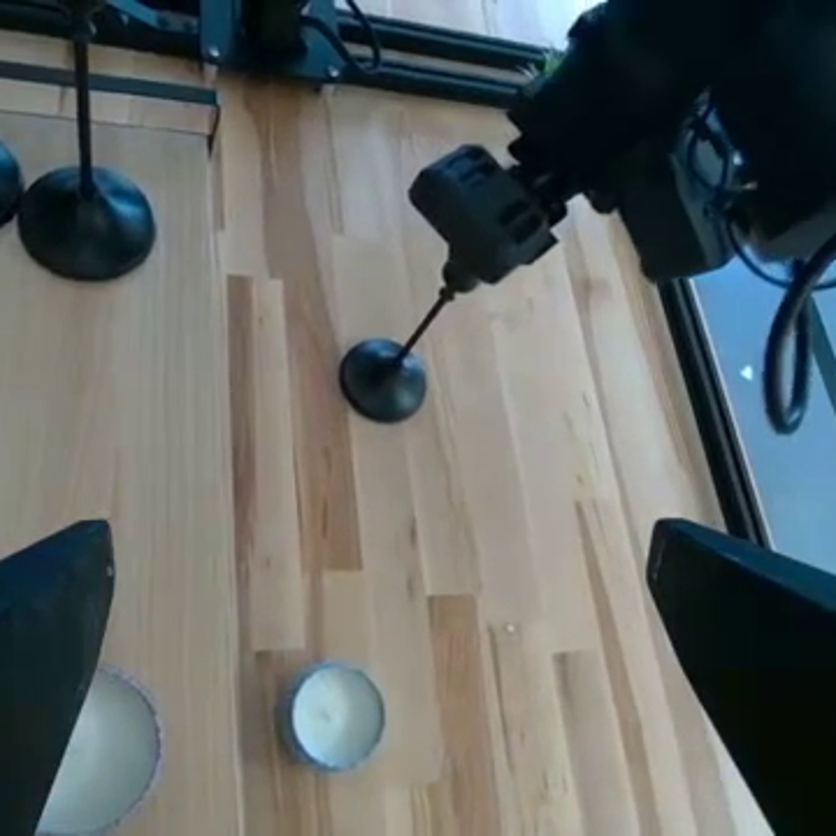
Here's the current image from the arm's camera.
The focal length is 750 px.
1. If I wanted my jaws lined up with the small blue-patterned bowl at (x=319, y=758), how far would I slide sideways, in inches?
left 0.6 inches
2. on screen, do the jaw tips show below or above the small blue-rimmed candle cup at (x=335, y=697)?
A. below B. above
B
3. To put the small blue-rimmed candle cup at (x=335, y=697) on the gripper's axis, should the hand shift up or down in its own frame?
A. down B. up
A
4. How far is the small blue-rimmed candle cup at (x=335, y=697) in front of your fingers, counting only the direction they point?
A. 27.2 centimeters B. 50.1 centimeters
A
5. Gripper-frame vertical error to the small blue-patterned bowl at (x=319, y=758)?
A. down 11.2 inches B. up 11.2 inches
A
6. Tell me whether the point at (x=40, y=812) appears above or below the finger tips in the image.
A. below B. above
A
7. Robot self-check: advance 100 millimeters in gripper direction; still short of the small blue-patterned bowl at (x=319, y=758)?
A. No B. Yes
B
